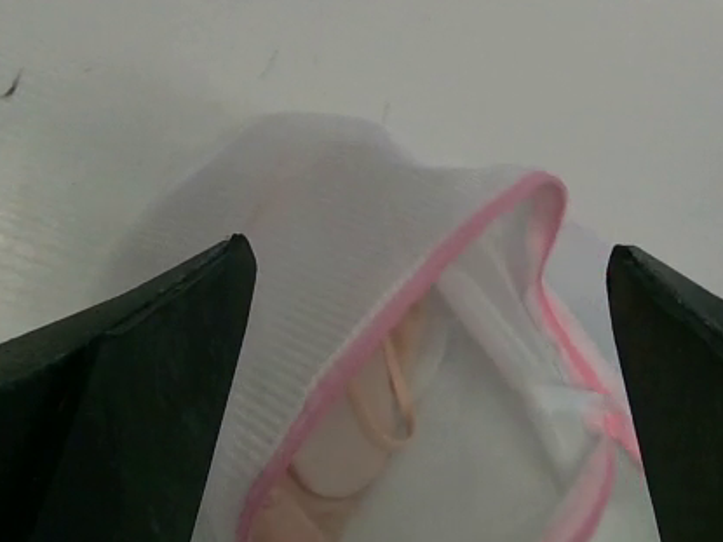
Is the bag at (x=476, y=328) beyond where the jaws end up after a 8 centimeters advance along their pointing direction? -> no
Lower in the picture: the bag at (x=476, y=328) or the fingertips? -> the bag at (x=476, y=328)
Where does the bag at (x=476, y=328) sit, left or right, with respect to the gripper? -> right
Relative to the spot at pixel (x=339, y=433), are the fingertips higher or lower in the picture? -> higher
